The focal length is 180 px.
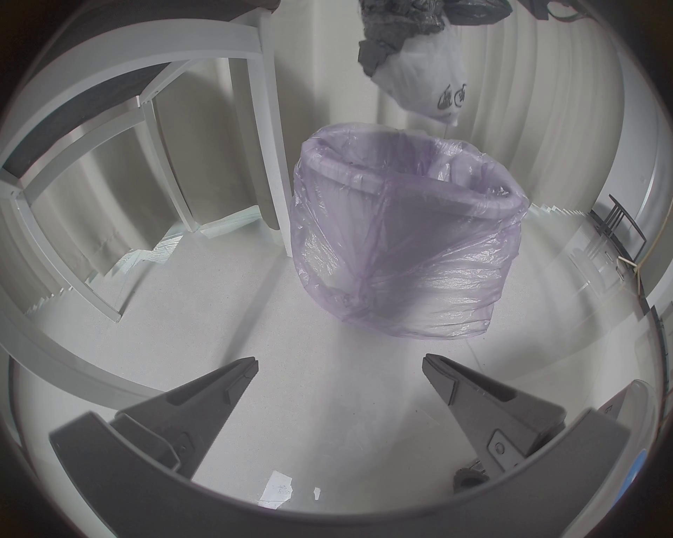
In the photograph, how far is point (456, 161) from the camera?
0.206 metres

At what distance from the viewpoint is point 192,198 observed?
0.385 meters

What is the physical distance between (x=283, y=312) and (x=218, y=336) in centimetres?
12.5

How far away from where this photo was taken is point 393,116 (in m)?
0.319

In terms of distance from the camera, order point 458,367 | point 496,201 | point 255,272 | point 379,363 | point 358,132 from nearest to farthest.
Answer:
1. point 458,367
2. point 496,201
3. point 358,132
4. point 379,363
5. point 255,272

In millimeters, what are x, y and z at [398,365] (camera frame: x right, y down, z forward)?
(95, 144, 246)

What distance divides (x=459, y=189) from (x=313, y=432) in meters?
0.299

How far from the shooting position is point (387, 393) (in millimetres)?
220

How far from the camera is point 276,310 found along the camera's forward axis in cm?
30.8

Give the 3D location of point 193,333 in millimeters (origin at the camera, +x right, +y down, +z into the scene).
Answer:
(-263, 117, 272)

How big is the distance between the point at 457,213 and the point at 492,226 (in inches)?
1.19

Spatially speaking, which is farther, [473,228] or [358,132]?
[358,132]

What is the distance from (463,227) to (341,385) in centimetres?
24.1

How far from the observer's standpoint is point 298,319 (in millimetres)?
296

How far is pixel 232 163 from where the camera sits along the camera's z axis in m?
0.373

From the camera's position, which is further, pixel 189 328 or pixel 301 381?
pixel 189 328

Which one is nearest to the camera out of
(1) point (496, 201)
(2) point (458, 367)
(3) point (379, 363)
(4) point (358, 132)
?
(2) point (458, 367)

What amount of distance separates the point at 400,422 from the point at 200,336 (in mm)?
351

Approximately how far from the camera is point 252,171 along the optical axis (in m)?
0.332

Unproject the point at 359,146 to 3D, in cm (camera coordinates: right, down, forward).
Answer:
(3.2, -17.1, 22.0)

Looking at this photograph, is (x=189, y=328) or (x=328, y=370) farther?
(x=189, y=328)

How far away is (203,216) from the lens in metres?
0.429

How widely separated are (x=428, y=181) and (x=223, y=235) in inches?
20.49
